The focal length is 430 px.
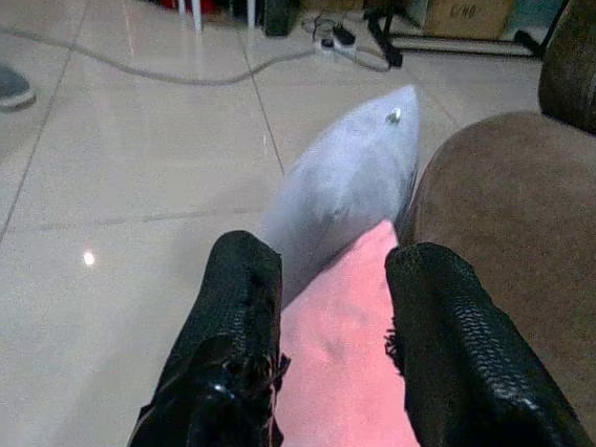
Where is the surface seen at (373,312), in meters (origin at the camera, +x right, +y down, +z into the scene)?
(0.057, 0.067, 0.322)

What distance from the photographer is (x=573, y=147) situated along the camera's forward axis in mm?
434

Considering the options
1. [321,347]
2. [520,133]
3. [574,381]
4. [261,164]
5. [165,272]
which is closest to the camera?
[574,381]

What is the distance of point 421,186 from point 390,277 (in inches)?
14.45

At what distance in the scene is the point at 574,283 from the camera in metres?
0.291

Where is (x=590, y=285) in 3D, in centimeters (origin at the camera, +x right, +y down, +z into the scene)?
(19.9, 4.2, 28.9)

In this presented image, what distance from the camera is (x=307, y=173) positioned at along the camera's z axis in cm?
41.6

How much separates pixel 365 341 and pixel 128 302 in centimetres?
56.6

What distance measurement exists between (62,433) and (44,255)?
0.353 m

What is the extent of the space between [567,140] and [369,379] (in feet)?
1.149

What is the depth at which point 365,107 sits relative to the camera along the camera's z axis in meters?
0.497

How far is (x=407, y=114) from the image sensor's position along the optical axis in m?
0.483

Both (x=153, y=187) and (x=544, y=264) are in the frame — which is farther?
(x=153, y=187)

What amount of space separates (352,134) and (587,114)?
27.9cm

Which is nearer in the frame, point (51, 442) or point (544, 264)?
point (544, 264)

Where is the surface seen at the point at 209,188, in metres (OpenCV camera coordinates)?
(-0.198, -0.079, 0.966)

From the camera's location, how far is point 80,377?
0.652 meters

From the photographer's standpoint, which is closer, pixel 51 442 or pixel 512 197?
pixel 512 197

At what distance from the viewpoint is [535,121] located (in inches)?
19.52

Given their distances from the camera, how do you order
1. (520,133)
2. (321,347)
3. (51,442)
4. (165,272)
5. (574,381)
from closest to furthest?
(574,381)
(321,347)
(520,133)
(51,442)
(165,272)

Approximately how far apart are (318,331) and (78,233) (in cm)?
68.8

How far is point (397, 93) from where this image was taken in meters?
0.519

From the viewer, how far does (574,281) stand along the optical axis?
0.960ft
